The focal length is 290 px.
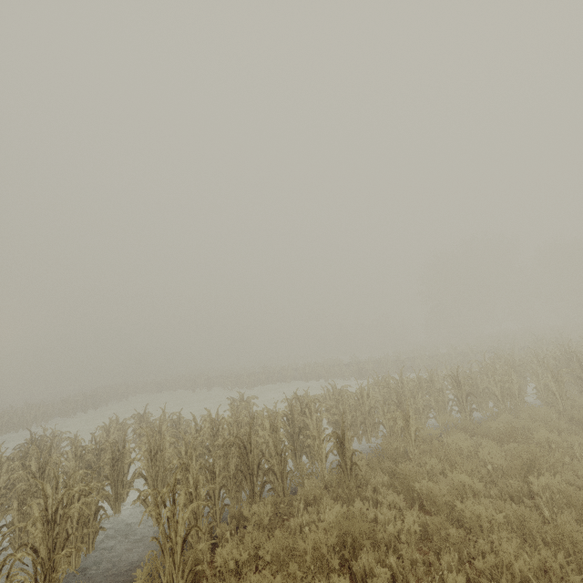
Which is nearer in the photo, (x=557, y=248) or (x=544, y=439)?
(x=544, y=439)

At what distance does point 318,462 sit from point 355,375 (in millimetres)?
18096

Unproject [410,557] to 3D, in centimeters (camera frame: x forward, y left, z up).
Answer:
(430, -175, -393)

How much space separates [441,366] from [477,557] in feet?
63.4

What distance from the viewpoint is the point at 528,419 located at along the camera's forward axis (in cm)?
773

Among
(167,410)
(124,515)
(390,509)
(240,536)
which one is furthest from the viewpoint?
(167,410)

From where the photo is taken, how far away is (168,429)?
1050 centimetres

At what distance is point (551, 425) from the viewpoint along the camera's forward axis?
7578mm

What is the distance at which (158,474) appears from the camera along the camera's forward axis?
6.73 metres

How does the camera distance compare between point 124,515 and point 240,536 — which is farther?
point 124,515

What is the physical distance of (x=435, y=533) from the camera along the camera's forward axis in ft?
14.4

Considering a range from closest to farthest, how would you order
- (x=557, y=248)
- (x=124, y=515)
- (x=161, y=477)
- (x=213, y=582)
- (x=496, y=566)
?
(x=496, y=566) → (x=213, y=582) → (x=161, y=477) → (x=124, y=515) → (x=557, y=248)

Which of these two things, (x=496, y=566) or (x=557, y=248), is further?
(x=557, y=248)

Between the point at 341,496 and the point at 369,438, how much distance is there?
3.91 meters

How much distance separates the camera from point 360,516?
5.24 metres

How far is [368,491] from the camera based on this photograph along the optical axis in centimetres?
593

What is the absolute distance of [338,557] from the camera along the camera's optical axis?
4.27 m
